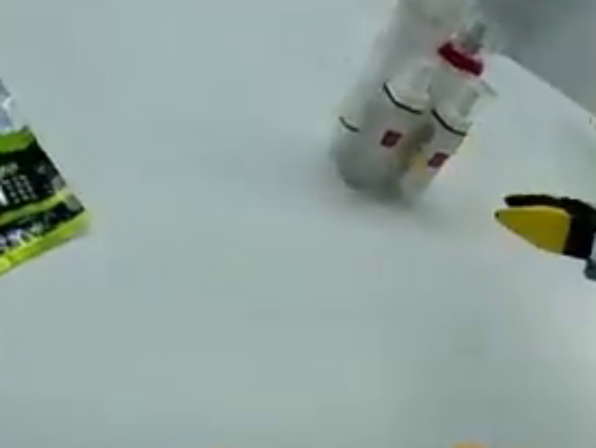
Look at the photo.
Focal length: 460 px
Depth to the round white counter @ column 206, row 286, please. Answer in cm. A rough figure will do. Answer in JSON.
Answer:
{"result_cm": 24}
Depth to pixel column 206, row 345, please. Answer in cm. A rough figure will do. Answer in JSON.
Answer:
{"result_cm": 22}
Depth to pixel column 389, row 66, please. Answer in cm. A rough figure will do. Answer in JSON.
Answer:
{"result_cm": 32}
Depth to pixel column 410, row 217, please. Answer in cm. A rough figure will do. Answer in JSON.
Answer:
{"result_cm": 37}
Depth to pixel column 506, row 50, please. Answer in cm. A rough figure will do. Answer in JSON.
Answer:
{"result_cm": 288}
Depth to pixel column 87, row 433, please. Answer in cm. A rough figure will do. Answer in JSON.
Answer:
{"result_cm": 16}
